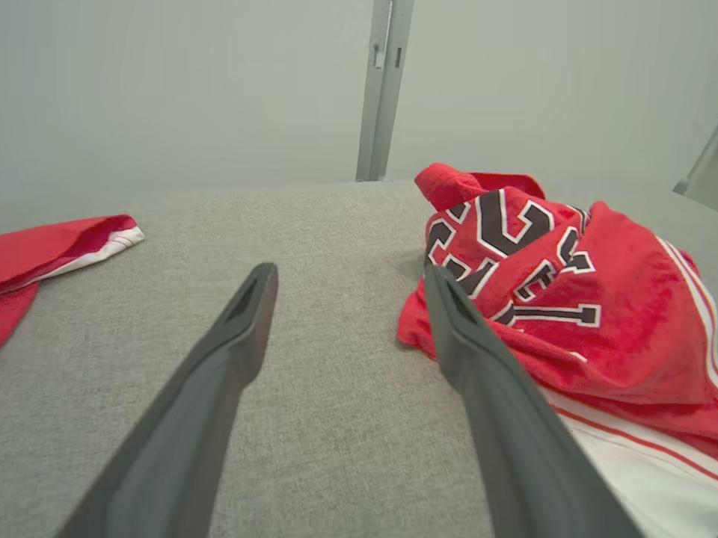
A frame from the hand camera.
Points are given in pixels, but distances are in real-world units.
(1) How far apart, point to point, are pixel (393, 239) and pixel (348, 478)?
Solution: Approximately 216 mm.
(2) how about pixel (348, 478), is it farther than 300 mm from the camera
Solution: no
(3) Figure out whether pixel (553, 107) or pixel (162, 288) is nearer the camera.
Solution: Pixel (162, 288), I think.
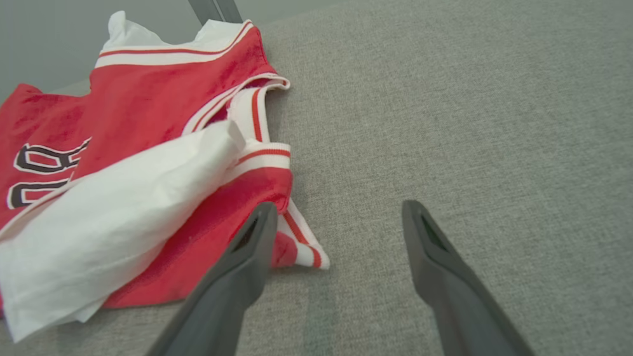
(4) How far apart, point to point, are pixel (131, 205) and pixel (206, 58)?
Solution: Approximately 174 mm.
(5) how about pixel (182, 286), is it farther than 340 mm from the camera
Solution: no
(6) Figure out whether pixel (445, 15) or pixel (131, 205) is nearer the camera.
Solution: Pixel (131, 205), I think.
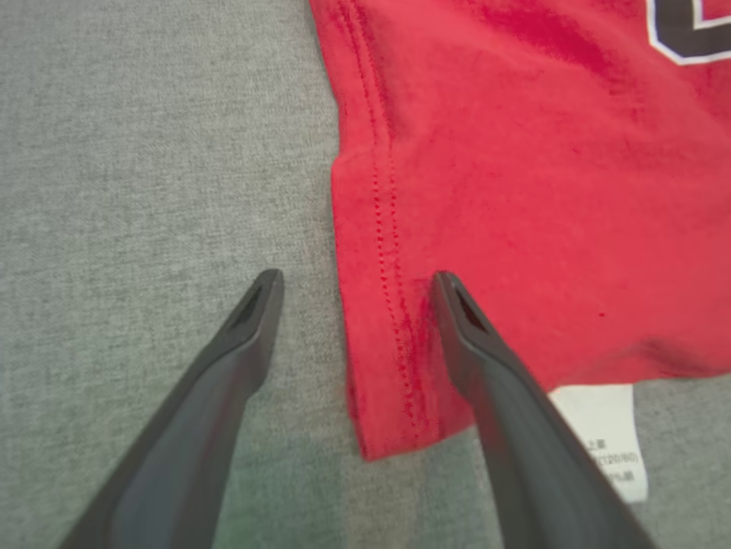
(7) How far apart, point to point, are pixel (220, 456) and pixel (715, 485)?
Solution: Approximately 142 mm.
(8) how about pixel (604, 151), is it farther than 100 mm from the camera
Solution: yes
(9) Figure out whether pixel (103, 20) or pixel (220, 456) is nearer the camera.
Solution: Pixel (220, 456), I think.
